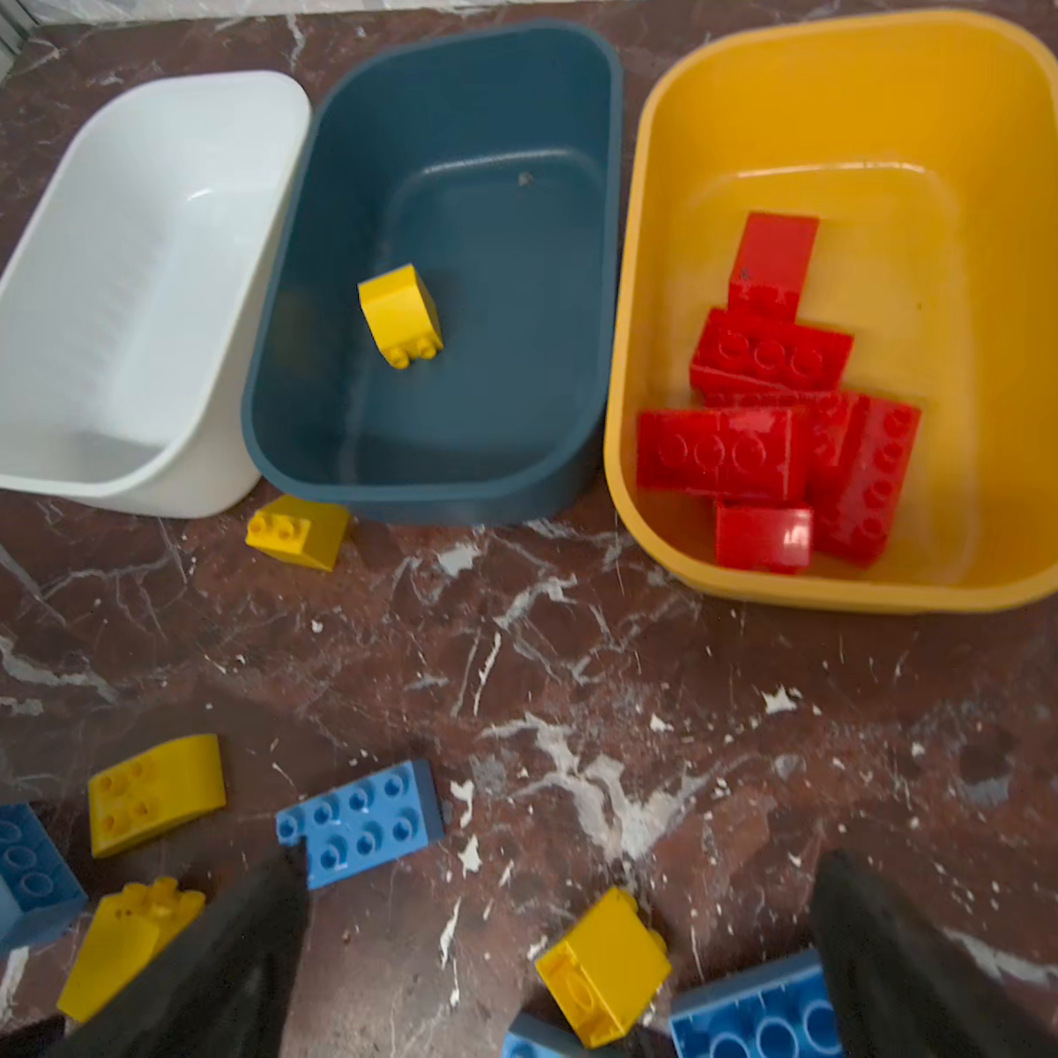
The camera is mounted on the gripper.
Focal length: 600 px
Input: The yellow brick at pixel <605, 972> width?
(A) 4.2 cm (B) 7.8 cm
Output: A
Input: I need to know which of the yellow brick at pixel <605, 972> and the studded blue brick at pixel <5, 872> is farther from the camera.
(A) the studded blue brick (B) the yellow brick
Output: A
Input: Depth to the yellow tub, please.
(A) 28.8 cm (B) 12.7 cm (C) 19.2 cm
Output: A
